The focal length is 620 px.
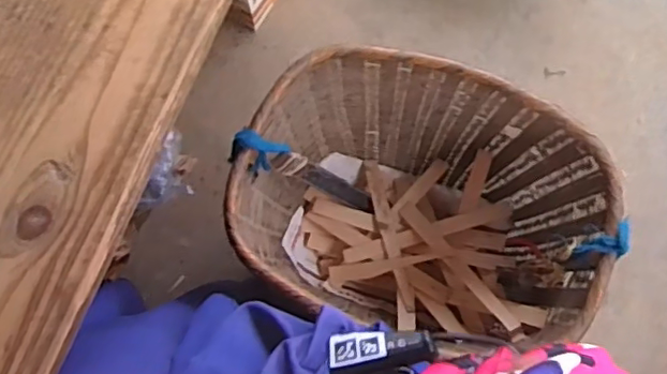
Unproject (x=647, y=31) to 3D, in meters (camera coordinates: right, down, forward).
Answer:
(0.527, -0.261, 1.019)

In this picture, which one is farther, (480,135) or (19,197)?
(480,135)

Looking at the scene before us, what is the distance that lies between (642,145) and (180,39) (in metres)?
0.759

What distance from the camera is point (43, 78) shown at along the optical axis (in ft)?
1.610

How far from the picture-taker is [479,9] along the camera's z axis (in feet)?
3.354

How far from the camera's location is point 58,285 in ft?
1.483

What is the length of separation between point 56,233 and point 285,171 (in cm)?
30.9

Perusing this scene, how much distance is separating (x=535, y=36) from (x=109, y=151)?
0.761m

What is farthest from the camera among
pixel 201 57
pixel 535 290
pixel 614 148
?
pixel 614 148

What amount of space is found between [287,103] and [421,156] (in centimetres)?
23.6

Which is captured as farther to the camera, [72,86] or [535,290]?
[535,290]

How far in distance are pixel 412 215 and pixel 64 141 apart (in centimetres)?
49.8

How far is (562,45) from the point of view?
1003mm

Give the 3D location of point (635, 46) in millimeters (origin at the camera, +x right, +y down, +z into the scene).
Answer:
(503, -234, 1011)

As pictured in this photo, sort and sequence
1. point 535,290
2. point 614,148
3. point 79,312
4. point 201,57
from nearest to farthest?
point 79,312 → point 201,57 → point 535,290 → point 614,148

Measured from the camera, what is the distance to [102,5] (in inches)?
19.98

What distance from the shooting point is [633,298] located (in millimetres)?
905

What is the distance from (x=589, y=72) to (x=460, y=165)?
1.033 ft

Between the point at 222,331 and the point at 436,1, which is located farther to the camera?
the point at 436,1

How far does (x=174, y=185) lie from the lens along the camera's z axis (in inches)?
31.77

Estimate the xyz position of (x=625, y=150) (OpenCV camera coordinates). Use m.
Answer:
(0.461, -0.058, 0.960)

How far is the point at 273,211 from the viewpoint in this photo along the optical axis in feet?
2.721

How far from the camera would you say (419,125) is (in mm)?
838
